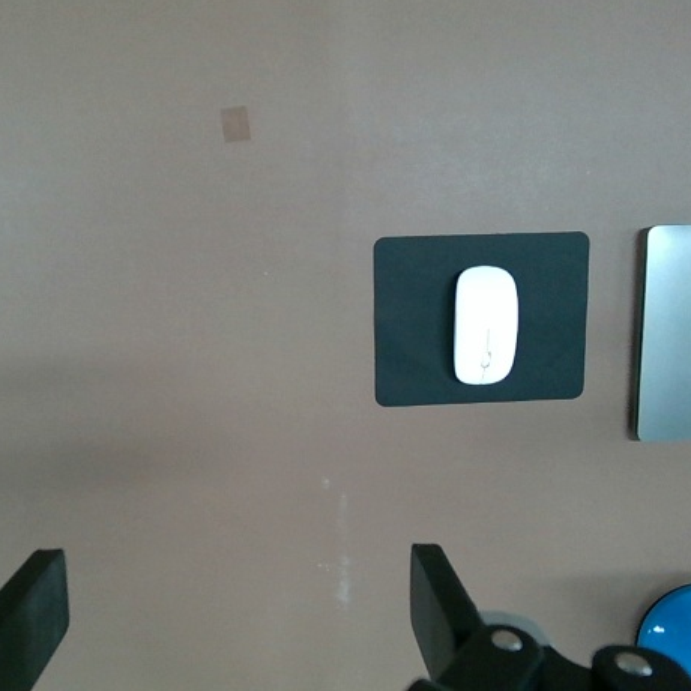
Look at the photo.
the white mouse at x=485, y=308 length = 11.0 cm.
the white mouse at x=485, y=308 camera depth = 54.0 cm.
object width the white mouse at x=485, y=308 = 5.8 cm.
